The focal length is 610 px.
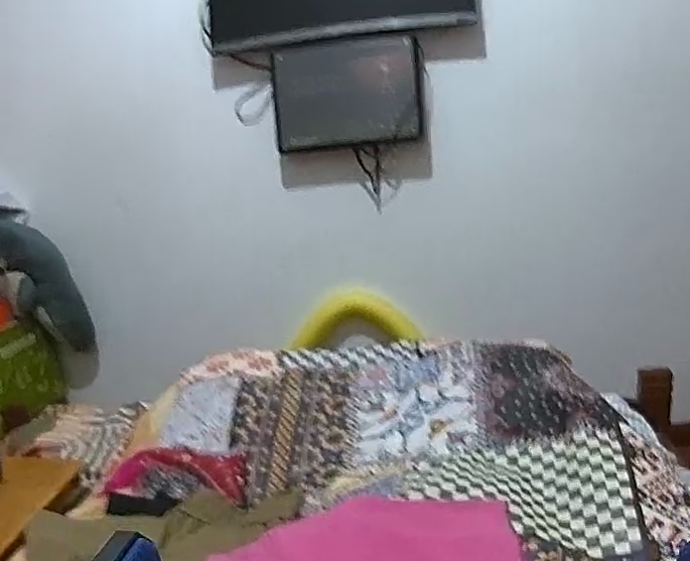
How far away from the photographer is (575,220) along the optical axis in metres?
1.614

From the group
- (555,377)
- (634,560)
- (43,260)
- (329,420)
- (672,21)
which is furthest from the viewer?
(43,260)

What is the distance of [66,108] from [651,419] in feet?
6.072

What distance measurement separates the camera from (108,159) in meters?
1.790

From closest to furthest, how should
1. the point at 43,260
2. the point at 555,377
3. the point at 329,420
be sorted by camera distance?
1. the point at 555,377
2. the point at 329,420
3. the point at 43,260

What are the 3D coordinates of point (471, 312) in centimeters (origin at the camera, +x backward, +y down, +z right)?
(-170.3, 8.7, 35.4)

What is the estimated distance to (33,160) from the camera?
1.828 meters

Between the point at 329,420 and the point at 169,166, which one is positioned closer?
the point at 329,420

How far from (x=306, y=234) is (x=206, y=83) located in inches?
21.37

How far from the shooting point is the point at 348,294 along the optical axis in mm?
1731

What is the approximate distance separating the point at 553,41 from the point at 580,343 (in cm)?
86.7

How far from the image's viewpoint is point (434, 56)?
5.227ft

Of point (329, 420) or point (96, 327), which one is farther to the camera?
point (96, 327)

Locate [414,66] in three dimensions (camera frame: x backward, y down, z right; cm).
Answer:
(-153.3, -56.5, 16.8)

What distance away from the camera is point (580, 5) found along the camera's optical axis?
4.930 feet

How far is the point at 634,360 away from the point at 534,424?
1.100 metres

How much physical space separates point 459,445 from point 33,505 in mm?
652

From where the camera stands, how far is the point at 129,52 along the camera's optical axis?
1.726m

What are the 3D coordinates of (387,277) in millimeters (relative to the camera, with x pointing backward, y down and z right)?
(-1721, -9, 119)

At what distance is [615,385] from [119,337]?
1546 mm

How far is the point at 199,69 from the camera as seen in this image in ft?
5.589

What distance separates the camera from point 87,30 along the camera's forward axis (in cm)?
173.3

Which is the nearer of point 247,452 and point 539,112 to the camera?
point 247,452
